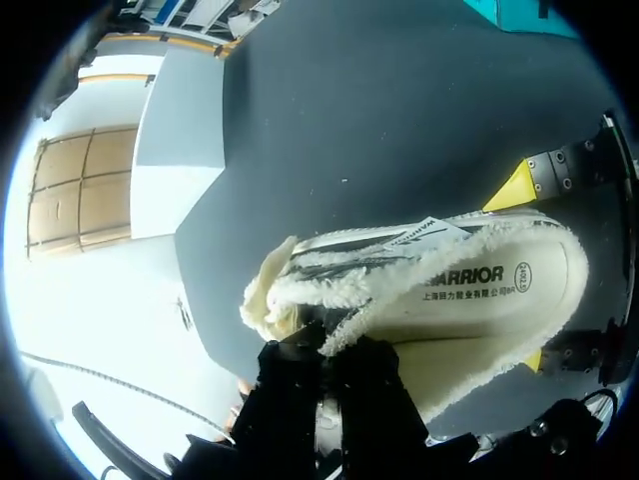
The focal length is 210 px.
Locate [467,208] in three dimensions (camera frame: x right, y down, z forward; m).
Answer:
(0.102, -0.021, 0.119)

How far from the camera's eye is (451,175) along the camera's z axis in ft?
0.41

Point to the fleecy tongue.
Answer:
[268,290]

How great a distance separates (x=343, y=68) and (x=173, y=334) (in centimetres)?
154.3

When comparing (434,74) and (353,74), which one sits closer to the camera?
(434,74)

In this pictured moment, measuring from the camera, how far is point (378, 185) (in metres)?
0.16

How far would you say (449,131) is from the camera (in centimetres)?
11.8

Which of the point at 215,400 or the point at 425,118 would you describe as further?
the point at 215,400

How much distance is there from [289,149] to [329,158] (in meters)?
0.06

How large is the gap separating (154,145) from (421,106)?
1.025 feet

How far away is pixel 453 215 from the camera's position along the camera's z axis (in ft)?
0.41

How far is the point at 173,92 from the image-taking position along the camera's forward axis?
222mm

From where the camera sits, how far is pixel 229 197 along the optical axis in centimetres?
29.7

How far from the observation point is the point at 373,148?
0.16 m

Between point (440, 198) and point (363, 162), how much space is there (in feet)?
0.23

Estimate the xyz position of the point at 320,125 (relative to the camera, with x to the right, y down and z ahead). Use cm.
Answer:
(0.1, -11.0, 18.6)

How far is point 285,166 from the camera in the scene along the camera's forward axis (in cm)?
21.9

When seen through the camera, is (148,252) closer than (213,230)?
No
